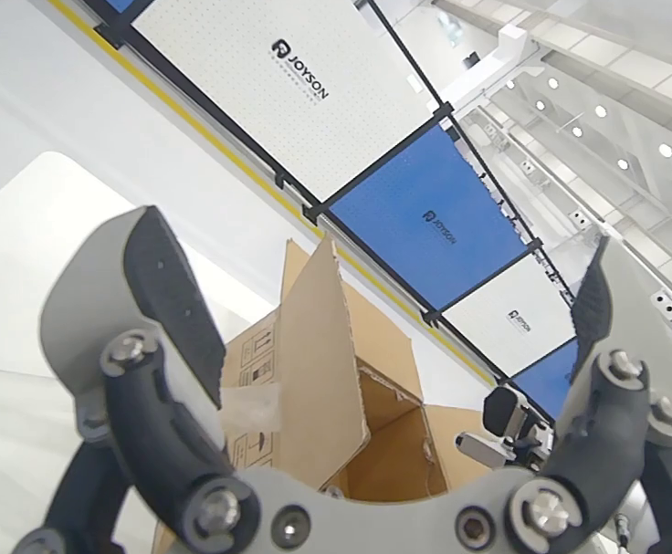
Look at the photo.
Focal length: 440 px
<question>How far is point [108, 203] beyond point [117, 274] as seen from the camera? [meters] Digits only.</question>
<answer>0.54</answer>
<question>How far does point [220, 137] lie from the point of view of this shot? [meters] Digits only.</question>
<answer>2.50</answer>
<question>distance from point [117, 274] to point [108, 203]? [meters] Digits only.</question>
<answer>0.61</answer>
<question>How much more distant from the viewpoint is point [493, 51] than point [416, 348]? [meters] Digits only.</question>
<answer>4.04</answer>
